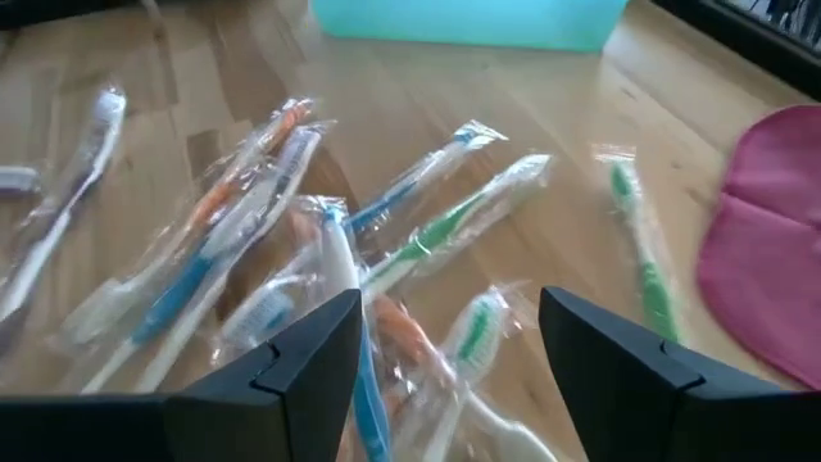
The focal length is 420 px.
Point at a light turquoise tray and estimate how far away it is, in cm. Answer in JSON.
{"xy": [559, 25], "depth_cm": 30.8}
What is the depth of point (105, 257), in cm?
22.1
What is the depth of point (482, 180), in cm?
24.8
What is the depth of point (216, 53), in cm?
33.6
